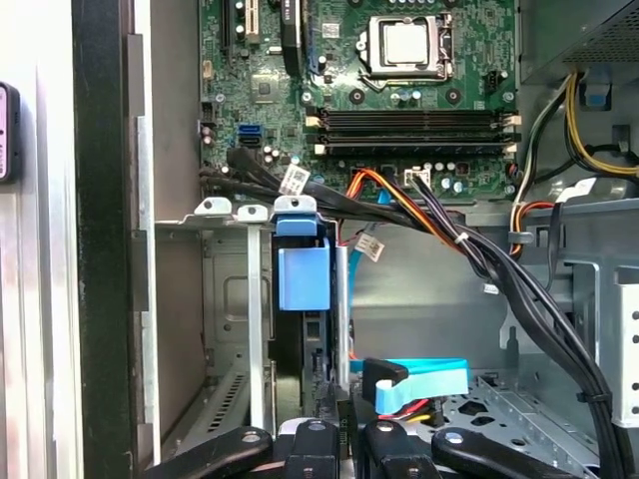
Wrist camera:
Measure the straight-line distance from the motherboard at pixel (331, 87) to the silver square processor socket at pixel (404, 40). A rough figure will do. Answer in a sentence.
The distance from the motherboard at pixel (331, 87) to the silver square processor socket at pixel (404, 40) is 7 cm.
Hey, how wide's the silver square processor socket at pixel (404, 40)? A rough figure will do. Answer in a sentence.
The silver square processor socket at pixel (404, 40) is roughly 3 cm across.
